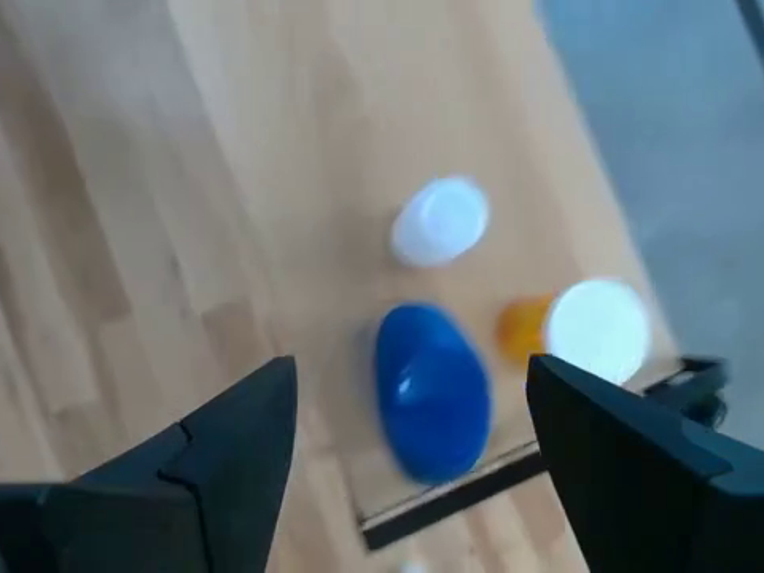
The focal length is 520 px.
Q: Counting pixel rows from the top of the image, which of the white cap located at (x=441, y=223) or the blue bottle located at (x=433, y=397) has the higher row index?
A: The blue bottle
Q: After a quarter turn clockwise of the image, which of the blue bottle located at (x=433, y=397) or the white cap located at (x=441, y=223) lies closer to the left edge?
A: The blue bottle
